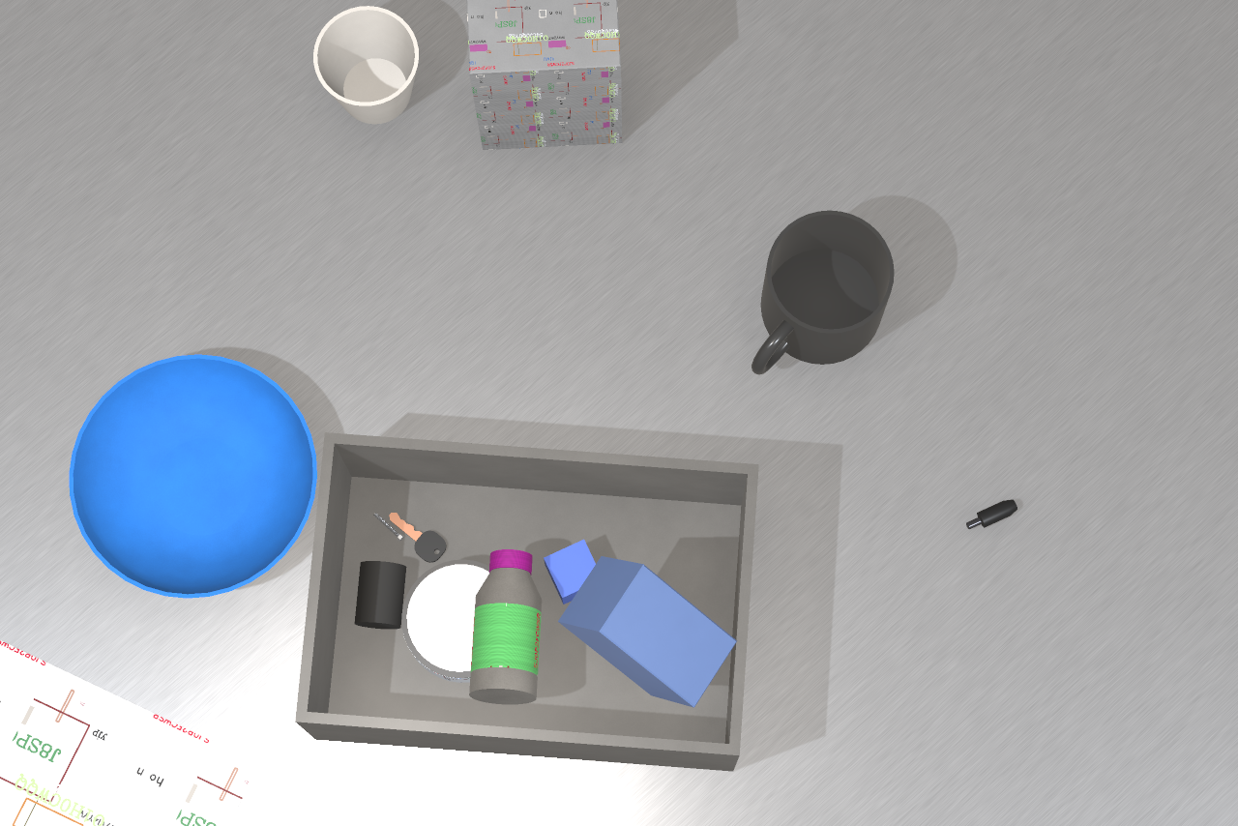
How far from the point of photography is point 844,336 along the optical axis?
192.3cm

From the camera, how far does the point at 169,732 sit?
194.5 cm

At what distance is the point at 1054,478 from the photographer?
6.501 ft

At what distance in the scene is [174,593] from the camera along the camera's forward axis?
1.919m

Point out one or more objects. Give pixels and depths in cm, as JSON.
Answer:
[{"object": "cylinder", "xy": [380, 595], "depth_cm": 192.9}, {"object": "bottle", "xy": [506, 632], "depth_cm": 187.1}]

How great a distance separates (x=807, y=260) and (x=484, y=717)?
0.413 metres

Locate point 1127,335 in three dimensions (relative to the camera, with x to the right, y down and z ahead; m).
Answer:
(0.376, -0.058, 2.005)

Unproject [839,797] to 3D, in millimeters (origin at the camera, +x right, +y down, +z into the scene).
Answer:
(157, 274, 1932)

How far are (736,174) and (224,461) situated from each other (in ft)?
1.431

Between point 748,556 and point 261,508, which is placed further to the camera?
point 261,508

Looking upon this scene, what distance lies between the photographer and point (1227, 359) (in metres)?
2.000

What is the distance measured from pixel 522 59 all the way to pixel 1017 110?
1.327 feet

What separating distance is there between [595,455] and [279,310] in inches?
11.72

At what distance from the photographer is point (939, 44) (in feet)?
6.742

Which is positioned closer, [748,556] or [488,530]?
[748,556]

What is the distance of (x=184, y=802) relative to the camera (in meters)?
1.934

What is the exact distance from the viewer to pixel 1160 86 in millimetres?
2047
